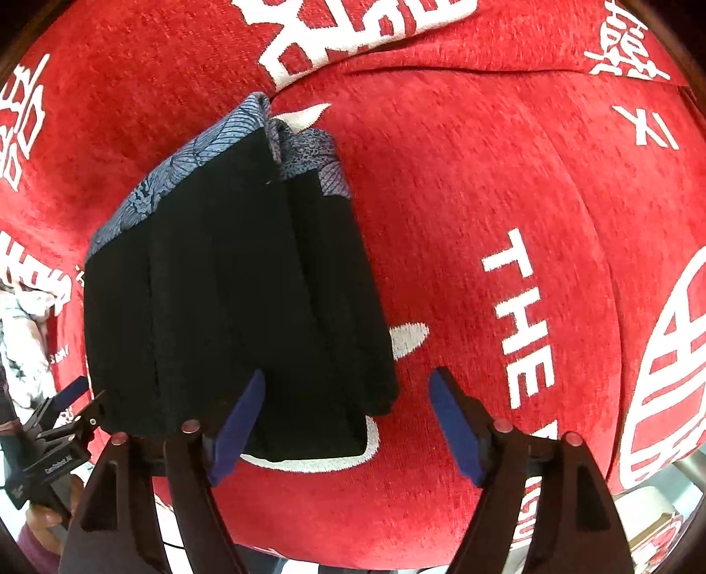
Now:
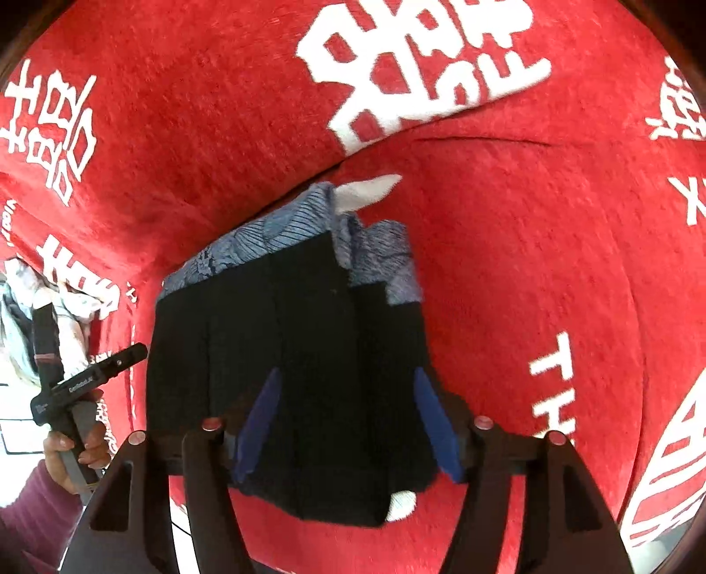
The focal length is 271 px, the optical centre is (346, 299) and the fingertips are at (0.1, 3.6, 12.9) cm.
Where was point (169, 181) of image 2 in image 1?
[110, 138]
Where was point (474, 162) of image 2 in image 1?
[403, 87]
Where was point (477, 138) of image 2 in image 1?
[406, 67]
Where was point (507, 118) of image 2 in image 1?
[435, 48]
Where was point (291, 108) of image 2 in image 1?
[224, 49]
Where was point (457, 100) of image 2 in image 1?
[383, 31]
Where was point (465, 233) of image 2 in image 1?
[396, 144]
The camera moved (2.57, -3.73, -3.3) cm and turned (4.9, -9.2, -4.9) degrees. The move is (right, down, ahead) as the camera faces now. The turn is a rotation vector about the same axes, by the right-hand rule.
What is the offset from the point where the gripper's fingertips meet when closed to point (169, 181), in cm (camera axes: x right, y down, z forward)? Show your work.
Same point in image 1: (110, 138)
Lens distortion: too large to triangulate
Estimated depth ≈ 20.8 cm
Right of the camera ≈ -17.6 cm
Down from the camera ≈ -11.7 cm
From the fingertips = (right, down, depth) - fingertips = (-17.6, -11.7, 20.8) - (0.1, 3.6, 12.9) = (-17.7, -15.3, 7.9) cm
Between the fingers? no
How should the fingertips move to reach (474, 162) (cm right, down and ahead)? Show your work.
Same point in image 1: (403, 87)
Lens distortion: too large to triangulate
Estimated depth ≈ 19.0 cm
Right of the camera ≈ 10.8 cm
Down from the camera ≈ -11.6 cm
From the fingertips = (right, down, depth) - fingertips = (10.8, -11.6, 19.0) - (0.1, 3.6, 12.9) = (10.7, -15.2, 6.1) cm
Between the fingers? no
